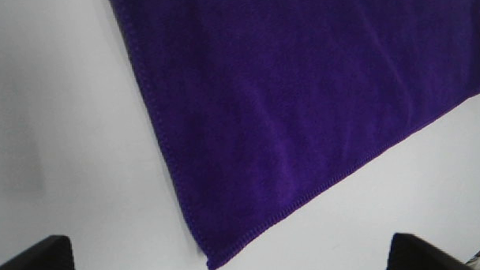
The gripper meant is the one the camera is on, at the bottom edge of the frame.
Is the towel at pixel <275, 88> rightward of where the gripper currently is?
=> Yes
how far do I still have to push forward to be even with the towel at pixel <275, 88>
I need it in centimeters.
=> 11.0
